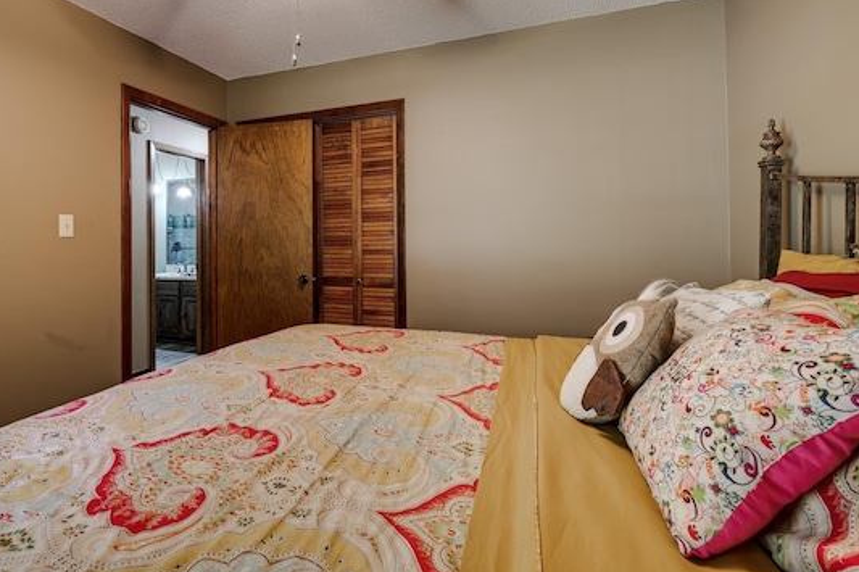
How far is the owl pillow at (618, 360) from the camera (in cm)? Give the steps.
Edges: (671, 295), (573, 417)
Real span: about 35.3 cm
Span in the image = sqrt((671 - 573)^2 + (417 - 295)^2) = 156 px
Focal length: about 420 px
Distance = focal length * real span / span in the image = 420 * 35.3 / 156 = 95.0 cm
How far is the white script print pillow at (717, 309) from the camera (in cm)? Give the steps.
Edges: (673, 339), (771, 293)
Real span: about 26.3 cm
Span in the image = sqrt((771 - 673)^2 + (339 - 293)^2) = 108 px
Distance = focal length * real span / span in the image = 420 * 26.3 / 108 = 102.3 cm
